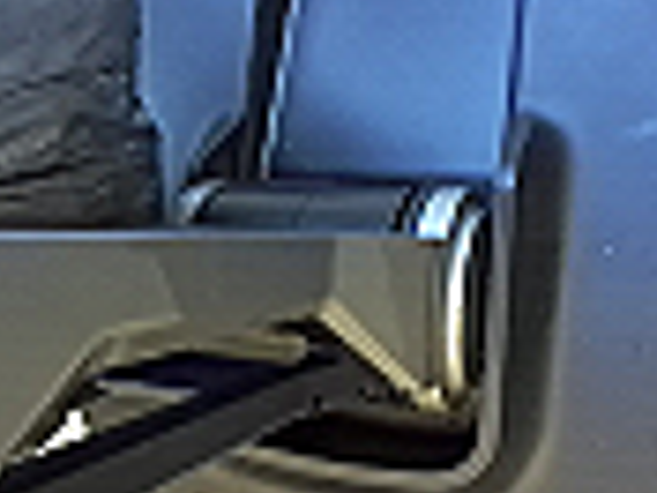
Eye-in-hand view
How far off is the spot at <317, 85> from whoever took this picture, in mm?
498 mm or so.
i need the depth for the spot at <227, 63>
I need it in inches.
Somewhere near 19.7 in.
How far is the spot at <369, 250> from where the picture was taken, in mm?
Close to 285 mm.
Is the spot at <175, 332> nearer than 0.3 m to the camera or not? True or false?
True
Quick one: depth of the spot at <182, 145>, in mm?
Looks like 499 mm.
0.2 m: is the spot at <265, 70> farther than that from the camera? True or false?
True
